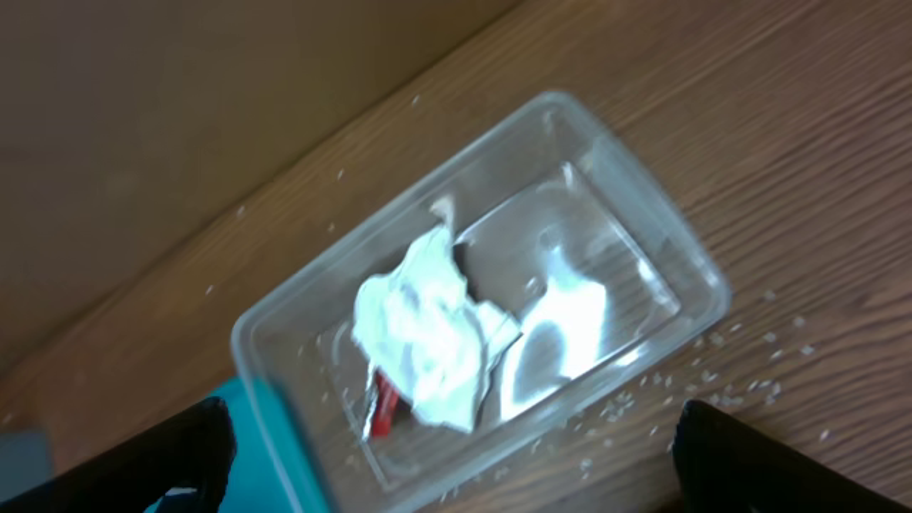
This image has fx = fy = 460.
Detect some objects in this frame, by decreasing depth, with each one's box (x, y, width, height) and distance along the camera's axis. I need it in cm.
1. teal object: [212, 379, 119, 134]; 43.9 cm
2. clear plastic container: [232, 93, 498, 419]; 39.9 cm
3. crumpled white tissue: [353, 225, 167, 208]; 38.0 cm

